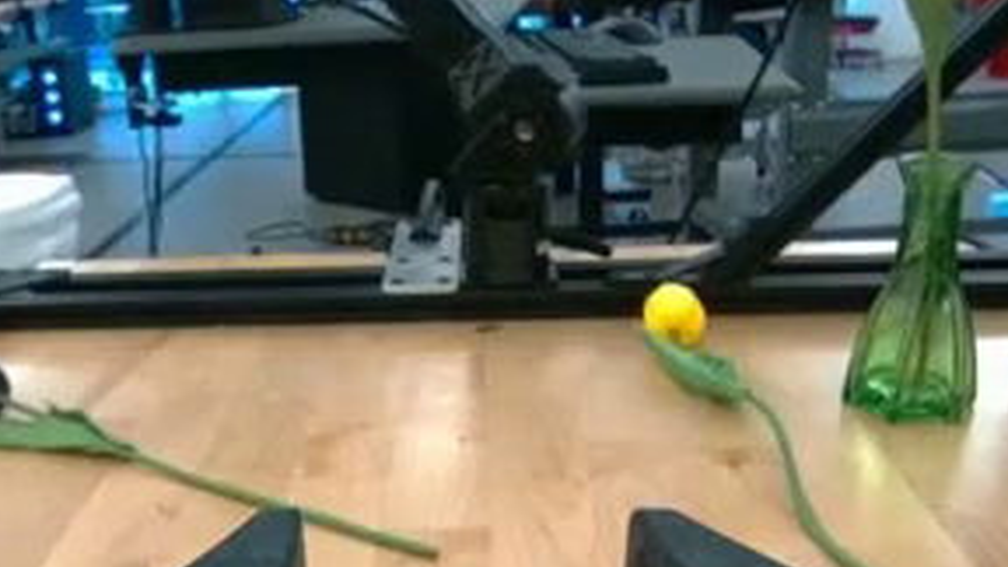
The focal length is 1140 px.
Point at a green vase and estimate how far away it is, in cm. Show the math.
Location: (911, 369)
Opposite edges: (910, 162), (910, 421)
Size in the image = 421 − 162 = 259 px
Physical size ≈ 13.1 cm
Distance = focal length × physical size / size in the image = 1140 × 13.1 / 259 = 57.7 cm
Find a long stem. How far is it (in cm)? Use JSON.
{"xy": [190, 477], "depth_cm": 55.8}
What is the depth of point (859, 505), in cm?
49.8
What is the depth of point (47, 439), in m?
0.601
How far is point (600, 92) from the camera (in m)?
1.314
